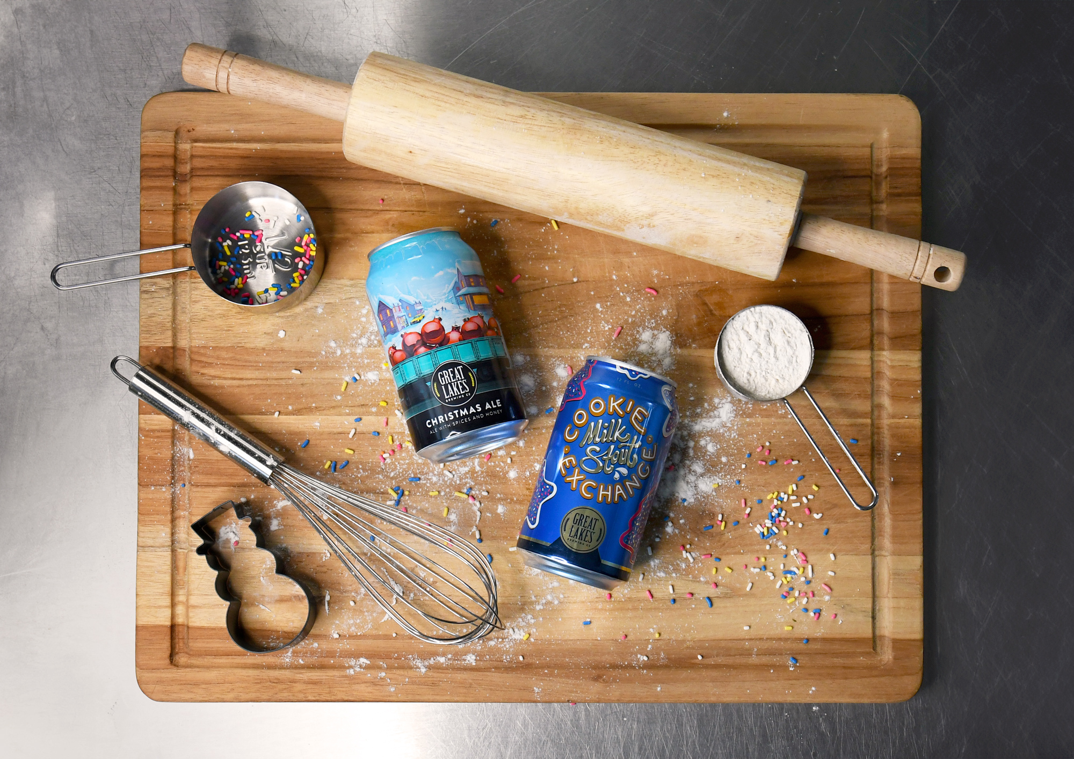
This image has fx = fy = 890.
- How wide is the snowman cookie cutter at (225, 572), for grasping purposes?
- 4.2 cm.
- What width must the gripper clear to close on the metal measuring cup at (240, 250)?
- 6.8 cm.
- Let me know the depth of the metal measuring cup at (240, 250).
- 50.3 cm.
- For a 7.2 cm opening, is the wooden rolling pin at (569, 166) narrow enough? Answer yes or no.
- Yes.
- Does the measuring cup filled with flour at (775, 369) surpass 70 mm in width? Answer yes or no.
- No.
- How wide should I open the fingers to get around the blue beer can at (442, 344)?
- 6.0 cm.
